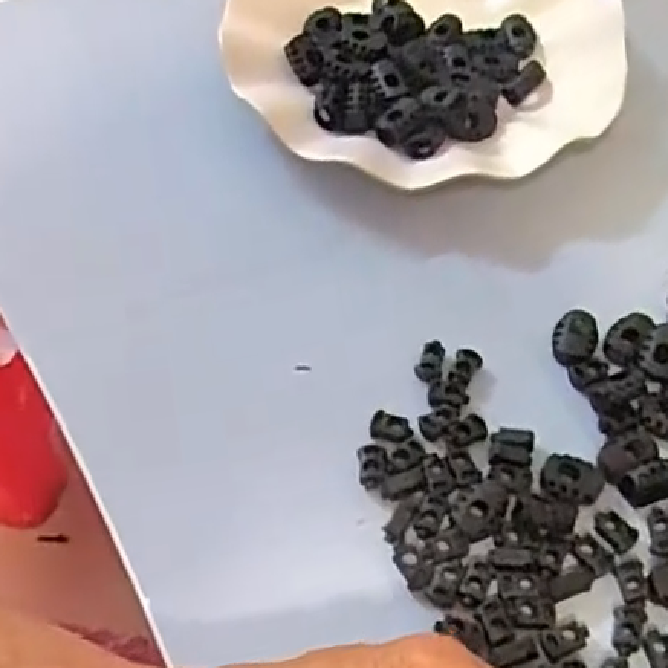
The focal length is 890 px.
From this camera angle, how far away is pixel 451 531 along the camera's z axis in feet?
0.993

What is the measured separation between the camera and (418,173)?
0.367 meters

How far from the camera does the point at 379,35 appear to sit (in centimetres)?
40.5

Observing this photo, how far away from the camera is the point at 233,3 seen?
416 millimetres

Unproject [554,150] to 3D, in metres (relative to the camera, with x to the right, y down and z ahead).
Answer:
(0.092, -0.077, 0.368)

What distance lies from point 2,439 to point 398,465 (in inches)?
29.64

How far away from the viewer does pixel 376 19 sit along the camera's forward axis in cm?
41.5

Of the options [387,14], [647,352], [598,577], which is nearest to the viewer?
[598,577]

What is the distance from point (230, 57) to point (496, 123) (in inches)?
4.82

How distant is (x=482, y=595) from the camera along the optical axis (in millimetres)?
292

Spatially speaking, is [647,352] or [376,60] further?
[376,60]

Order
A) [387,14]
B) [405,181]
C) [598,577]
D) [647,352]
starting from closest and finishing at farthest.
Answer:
[598,577], [647,352], [405,181], [387,14]

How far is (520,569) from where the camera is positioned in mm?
294

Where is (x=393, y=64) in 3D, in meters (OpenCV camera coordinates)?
(0.027, -0.120, 0.393)

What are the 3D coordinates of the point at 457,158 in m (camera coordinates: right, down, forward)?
(0.052, -0.073, 0.367)

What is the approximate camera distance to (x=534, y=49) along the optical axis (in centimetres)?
41.2

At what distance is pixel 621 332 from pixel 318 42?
7.44 inches

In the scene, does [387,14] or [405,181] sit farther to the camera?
[387,14]

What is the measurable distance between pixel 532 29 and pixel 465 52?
0.127ft

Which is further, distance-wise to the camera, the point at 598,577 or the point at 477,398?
the point at 477,398

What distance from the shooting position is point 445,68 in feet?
1.299

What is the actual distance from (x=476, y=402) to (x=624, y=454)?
0.057 metres

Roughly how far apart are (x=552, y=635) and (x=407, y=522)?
0.194 feet
